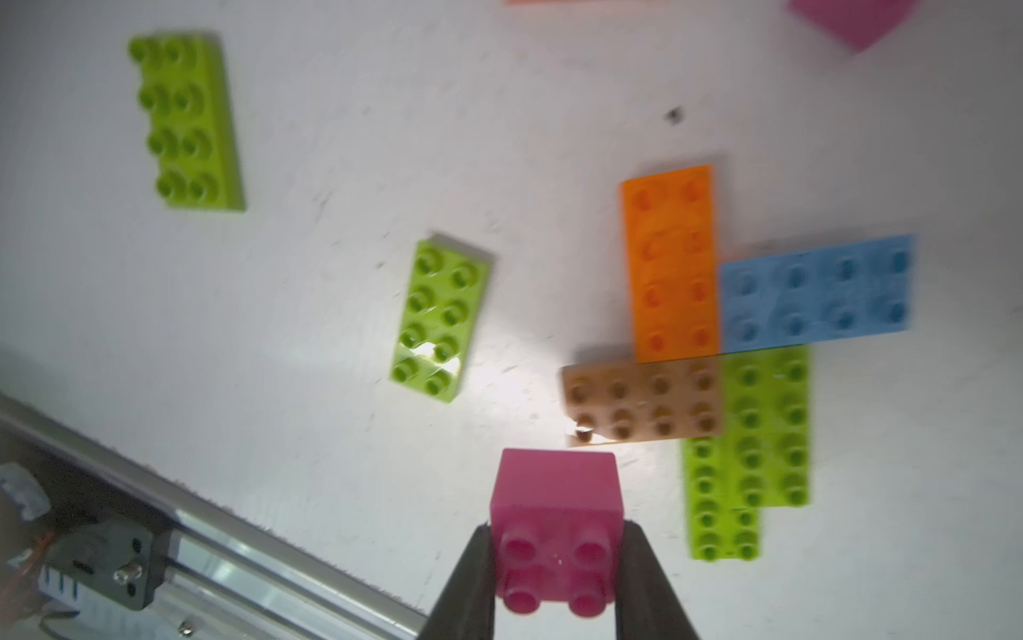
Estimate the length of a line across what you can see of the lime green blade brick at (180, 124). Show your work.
True span ≈ 3.6 cm
Edges: (151, 129), (230, 117)
Apparent span = √((230 - 151)² + (129 - 117)²) = 80 px
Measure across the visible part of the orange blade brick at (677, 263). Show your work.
True span ≈ 3.0 cm
Edges: (630, 268), (714, 260)
Apparent span = √((714 - 630)² + (268 - 260)²) = 84 px
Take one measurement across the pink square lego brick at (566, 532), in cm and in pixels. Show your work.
True span ≈ 3.0 cm
Edges: (491, 530), (621, 535)
Apparent span = √((621 - 491)² + (535 - 530)²) = 130 px
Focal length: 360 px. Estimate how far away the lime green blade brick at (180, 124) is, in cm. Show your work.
Distance from the camera = focal length · true span / apparent span = 360 · 3.6 / 80 = 16.2 cm
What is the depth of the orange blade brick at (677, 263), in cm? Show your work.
Distance from the camera = focal length · true span / apparent span = 360 · 3.0 / 84 = 12.9 cm
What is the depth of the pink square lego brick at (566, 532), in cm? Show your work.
Distance from the camera = focal length · true span / apparent span = 360 · 3.0 / 130 = 8.3 cm
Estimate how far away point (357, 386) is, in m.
0.180
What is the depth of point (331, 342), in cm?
17.6
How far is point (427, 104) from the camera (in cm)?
14.6
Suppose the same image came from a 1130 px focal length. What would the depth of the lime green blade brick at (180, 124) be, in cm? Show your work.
Distance from the camera = focal length · true span / apparent span = 1130 · 3.6 / 80 = 50.9 cm
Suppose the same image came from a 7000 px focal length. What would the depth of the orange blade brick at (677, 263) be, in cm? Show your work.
Distance from the camera = focal length · true span / apparent span = 7000 · 3.0 / 84 = 250.0 cm
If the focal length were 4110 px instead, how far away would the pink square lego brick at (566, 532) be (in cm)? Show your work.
Distance from the camera = focal length · true span / apparent span = 4110 · 3.0 / 130 = 94.8 cm
